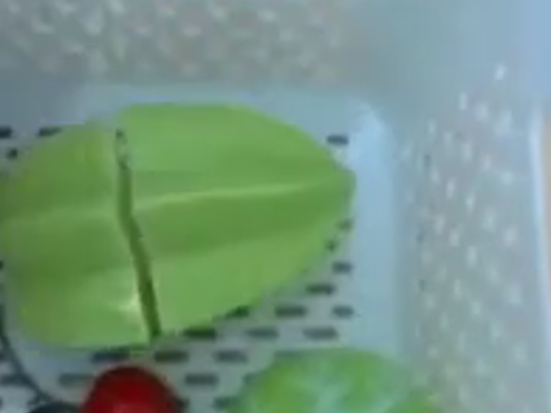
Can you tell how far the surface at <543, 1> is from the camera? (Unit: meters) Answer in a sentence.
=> Seen from the camera, the surface at <543, 1> lies at a depth of 0.169 meters.
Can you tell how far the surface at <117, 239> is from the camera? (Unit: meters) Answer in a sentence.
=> Seen from the camera, the surface at <117, 239> lies at a depth of 0.186 meters.
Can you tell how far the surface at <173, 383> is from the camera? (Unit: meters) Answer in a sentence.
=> Seen from the camera, the surface at <173, 383> lies at a depth of 0.214 meters.
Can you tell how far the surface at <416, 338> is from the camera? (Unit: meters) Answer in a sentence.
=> Seen from the camera, the surface at <416, 338> lies at a depth of 0.219 meters.
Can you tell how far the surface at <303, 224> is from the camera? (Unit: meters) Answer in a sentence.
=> Seen from the camera, the surface at <303, 224> lies at a depth of 0.197 meters.
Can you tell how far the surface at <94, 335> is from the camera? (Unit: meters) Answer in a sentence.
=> Seen from the camera, the surface at <94, 335> lies at a depth of 0.185 meters.
